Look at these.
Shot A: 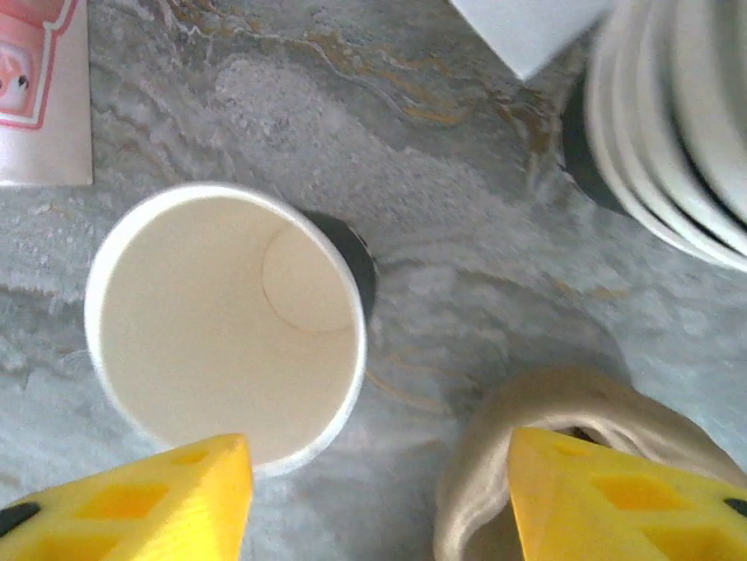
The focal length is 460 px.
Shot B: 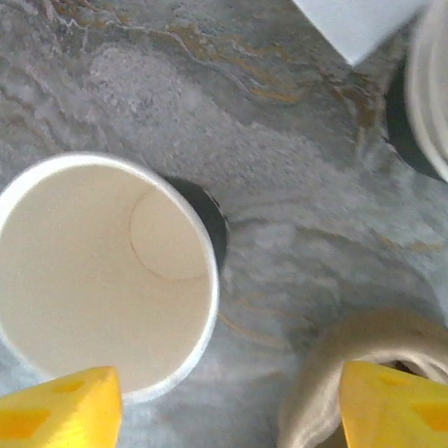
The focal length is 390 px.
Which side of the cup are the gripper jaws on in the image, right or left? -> right
